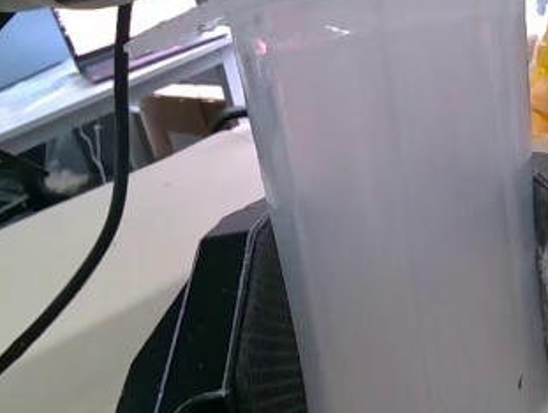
Q: Estimate depth: the spot at (x=291, y=258). Round it.
A: 8 cm
Q: Along the viewing direction, how far away is the spot at (x=480, y=27)? Round it.
A: 7 cm
Q: What's the distance between the spot at (x=291, y=258) and the spot at (x=406, y=380)? Round it.
A: 2 cm
Q: Tell me how far it is between the spot at (x=450, y=339) and the spot at (x=480, y=27). Round it.
A: 4 cm
